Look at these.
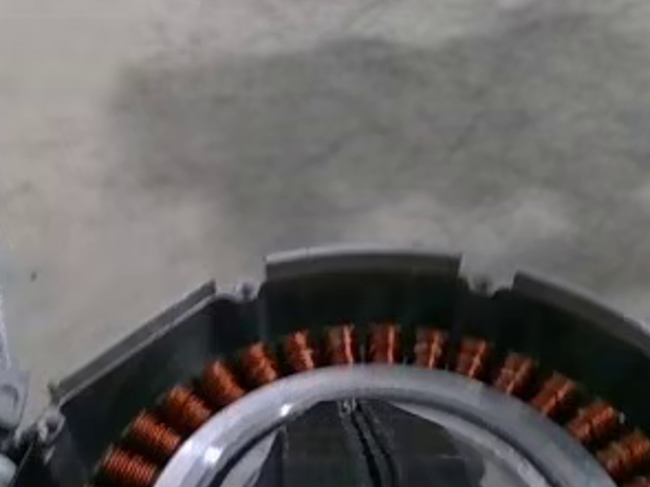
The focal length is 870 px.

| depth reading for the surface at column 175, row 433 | 11.0 cm. |
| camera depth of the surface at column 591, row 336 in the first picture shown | 11.7 cm. |
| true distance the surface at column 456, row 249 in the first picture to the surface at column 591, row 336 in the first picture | 5.4 cm. |
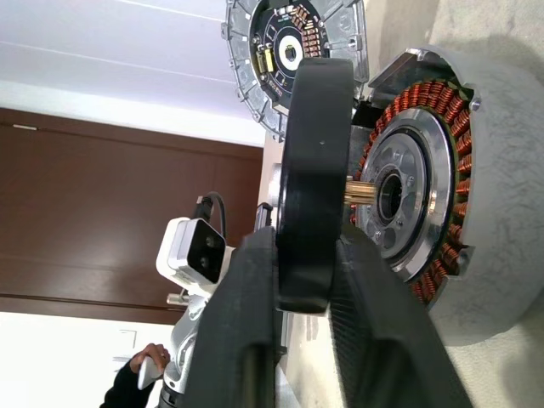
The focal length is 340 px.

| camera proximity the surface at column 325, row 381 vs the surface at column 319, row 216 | The surface at column 319, row 216. |
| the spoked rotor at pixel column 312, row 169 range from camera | 8.0 cm. |
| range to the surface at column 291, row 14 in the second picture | 15.6 cm. |
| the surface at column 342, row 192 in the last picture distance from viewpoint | 8.0 cm. |
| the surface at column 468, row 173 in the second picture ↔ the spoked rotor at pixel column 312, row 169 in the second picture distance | 4.2 cm. |
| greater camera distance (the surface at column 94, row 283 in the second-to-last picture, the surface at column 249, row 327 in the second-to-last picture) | The surface at column 94, row 283 in the second-to-last picture. |
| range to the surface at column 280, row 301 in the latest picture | 8.9 cm. |
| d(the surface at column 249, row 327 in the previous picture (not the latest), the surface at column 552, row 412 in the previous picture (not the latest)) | 4.3 cm. |
